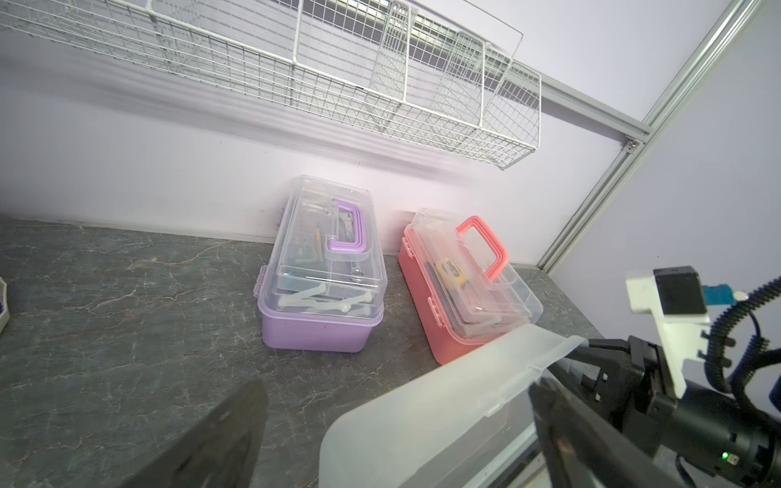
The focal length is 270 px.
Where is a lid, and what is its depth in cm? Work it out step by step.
Position in the image: (489, 302)
Opposite edges: (433, 288), (506, 252)
Apparent size = sqrt((506 - 433)**2 + (288 - 252)**2) = 81 px
Actual size ~ 12.5 cm
Depth = focal length * actual size / apparent size = 270 * 12.5 / 81 = 41.7 cm
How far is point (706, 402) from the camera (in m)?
0.207
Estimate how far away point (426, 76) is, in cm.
44.6
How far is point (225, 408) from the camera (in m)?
0.077
